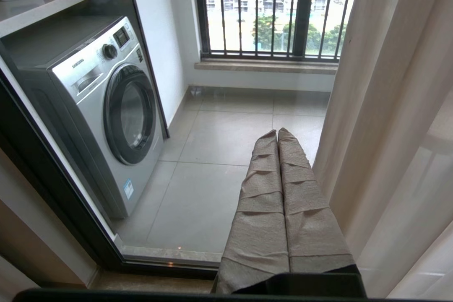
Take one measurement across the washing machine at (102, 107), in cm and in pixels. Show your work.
Physical size ≈ 82.2 cm
Opposite edges: (59, 18), (143, 189)
Size in the image = √((143 - 59)² + (189 - 18)²) = 191 px
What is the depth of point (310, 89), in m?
1.958
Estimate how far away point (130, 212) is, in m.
1.317
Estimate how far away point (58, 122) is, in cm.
92.6
